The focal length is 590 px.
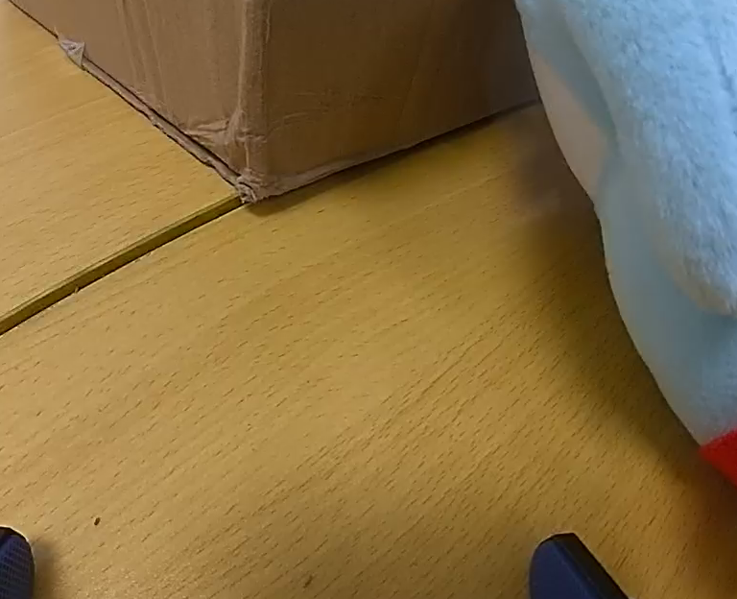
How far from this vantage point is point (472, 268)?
184mm

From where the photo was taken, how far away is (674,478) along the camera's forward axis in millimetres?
143

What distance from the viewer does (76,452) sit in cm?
12.6

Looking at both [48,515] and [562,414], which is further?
[562,414]

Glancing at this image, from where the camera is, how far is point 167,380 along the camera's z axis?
5.70 inches

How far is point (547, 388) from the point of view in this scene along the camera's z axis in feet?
0.517

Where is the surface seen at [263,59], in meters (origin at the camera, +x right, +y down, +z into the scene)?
(-0.025, -0.062, 0.143)

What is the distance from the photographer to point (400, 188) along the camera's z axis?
0.206 meters

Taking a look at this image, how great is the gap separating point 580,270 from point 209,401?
0.125 meters

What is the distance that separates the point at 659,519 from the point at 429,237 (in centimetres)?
11.0

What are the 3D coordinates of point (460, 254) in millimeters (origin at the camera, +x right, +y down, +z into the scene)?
(29, -14, 187)

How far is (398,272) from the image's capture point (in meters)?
0.179

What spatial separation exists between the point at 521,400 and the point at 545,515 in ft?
0.108

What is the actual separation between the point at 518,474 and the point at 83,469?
4.14 inches

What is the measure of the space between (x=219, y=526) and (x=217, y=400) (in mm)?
34

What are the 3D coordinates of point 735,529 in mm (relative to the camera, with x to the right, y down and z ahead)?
(106, 60, 135)

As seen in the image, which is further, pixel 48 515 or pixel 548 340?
pixel 548 340

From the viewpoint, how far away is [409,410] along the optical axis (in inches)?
5.84

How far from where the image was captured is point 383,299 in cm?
17.1

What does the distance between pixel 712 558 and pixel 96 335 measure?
17.9 centimetres
